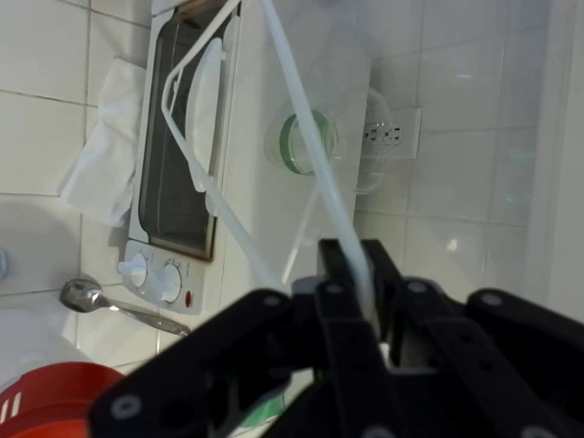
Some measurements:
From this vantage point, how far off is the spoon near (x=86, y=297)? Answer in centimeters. 52 cm
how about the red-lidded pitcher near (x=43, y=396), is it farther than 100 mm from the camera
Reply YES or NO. YES
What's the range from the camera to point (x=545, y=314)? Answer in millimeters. 117 mm
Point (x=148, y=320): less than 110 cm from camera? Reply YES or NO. YES
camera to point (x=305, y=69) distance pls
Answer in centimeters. 49 cm
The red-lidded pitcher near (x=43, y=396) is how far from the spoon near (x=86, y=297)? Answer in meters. 0.23 m
